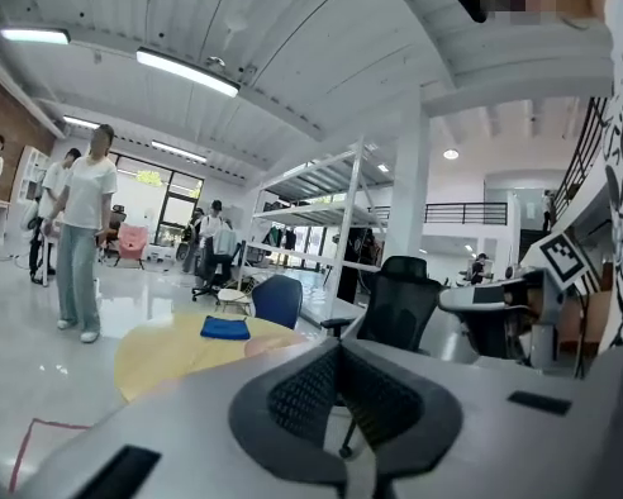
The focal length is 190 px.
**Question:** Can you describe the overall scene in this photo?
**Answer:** This is a bright, open workspace with a white ceiling, strip lights and a glossy pale floor. Several people are standing or working around the room, among office chairs, tables and white metal shelving. A railed upper level can be seen on the right.

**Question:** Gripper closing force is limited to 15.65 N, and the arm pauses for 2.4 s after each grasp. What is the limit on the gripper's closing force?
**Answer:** 15.65 N

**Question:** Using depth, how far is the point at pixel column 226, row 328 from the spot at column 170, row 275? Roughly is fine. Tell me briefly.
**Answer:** That's roughly 4.5 m.

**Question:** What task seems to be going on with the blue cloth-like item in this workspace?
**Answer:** No one is clearly handling it, so the task can't be told for certain, though it may be set out for a robot to pick up or fold.

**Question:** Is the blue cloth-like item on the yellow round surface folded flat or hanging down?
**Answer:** It looks folded and is lying flat.

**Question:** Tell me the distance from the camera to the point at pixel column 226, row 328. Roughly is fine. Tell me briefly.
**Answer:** About 0.6 m.

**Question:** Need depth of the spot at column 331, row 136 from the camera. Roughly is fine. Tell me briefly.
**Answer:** It's about 2.7 m away.

